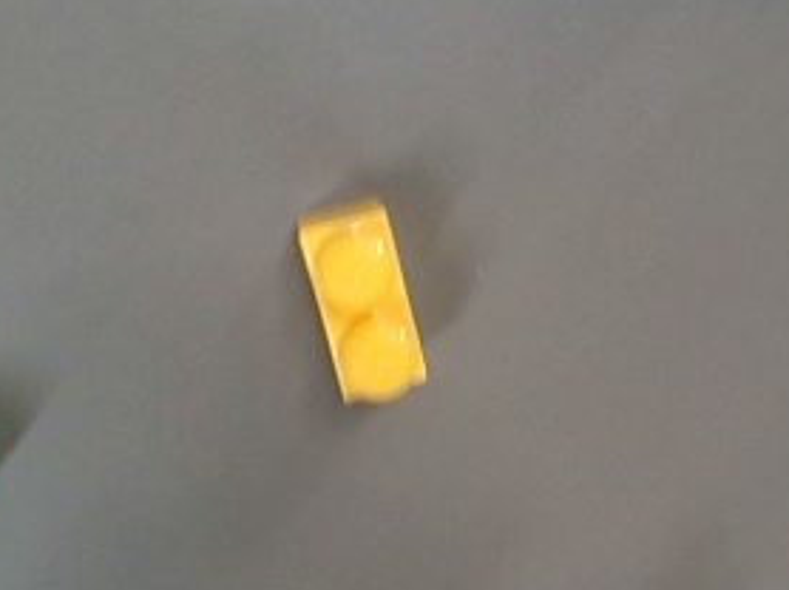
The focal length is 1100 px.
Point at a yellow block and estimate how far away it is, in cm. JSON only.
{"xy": [350, 259], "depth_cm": 36.7}
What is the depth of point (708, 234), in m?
0.440
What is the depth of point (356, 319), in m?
0.379
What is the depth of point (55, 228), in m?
0.395
